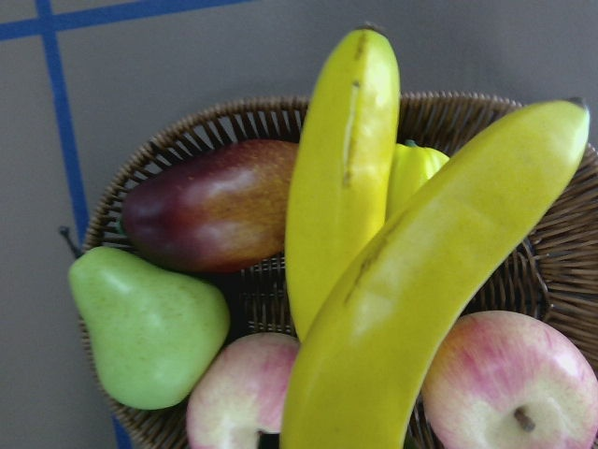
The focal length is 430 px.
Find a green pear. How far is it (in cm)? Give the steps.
Position in the image: (156, 322)
Edges: (79, 310), (211, 360)
Size in pixels = sqrt((211 - 79)^2 + (360 - 310)^2) = 141 px
Actual size ≈ 7.1 cm
Distance from the camera = focal length * actual size / size in pixels = 430 * 7.1 / 141 = 21.7 cm
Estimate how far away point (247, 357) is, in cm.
21.2
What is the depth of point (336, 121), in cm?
17.9
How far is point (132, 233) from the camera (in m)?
0.215
